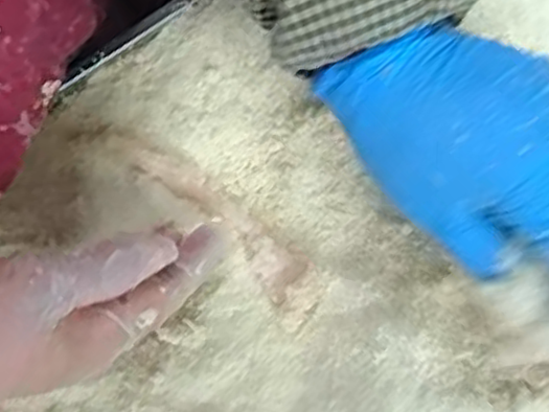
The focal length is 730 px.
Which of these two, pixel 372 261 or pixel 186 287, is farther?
pixel 372 261

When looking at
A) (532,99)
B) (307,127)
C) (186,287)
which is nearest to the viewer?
(532,99)

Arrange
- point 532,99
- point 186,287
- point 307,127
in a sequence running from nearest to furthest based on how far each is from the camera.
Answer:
1. point 532,99
2. point 186,287
3. point 307,127

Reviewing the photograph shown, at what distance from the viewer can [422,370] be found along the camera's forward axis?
38.0cm

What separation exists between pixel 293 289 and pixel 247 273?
0.03 metres

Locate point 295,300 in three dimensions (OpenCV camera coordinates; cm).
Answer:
(1.1, 5.1, 39.6)

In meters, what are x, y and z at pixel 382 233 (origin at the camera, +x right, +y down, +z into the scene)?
(0.060, 0.015, 0.406)

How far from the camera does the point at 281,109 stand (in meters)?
0.41

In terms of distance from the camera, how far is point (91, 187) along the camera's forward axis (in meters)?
0.42

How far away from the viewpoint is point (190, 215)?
413 mm

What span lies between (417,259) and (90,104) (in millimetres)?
202

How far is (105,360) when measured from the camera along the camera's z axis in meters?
0.33

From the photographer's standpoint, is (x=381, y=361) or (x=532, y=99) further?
(x=381, y=361)

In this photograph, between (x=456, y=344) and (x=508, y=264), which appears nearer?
(x=508, y=264)

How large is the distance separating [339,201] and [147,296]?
0.13m

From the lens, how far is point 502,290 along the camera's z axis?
0.30 m

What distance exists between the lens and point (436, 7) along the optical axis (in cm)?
27.9

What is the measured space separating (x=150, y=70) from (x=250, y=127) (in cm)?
6.5

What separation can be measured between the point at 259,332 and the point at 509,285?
0.16m

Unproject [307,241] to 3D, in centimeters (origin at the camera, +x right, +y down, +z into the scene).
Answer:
(1.9, 2.0, 41.8)

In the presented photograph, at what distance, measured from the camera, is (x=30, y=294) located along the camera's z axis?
0.964 ft

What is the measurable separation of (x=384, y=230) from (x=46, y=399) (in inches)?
8.20

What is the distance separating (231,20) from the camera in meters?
0.41
